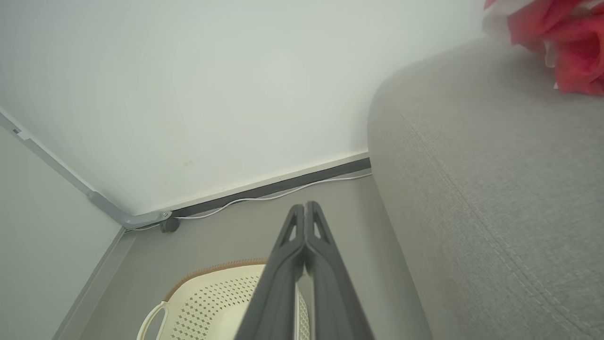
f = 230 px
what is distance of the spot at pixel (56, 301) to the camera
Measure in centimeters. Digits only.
64.4
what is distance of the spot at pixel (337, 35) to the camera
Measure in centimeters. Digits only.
53.8
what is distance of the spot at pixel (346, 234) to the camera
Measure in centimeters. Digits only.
64.1
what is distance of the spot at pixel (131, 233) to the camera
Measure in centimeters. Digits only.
94.8
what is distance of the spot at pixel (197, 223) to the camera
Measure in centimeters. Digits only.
89.8
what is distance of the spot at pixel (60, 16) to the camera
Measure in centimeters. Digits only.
49.1
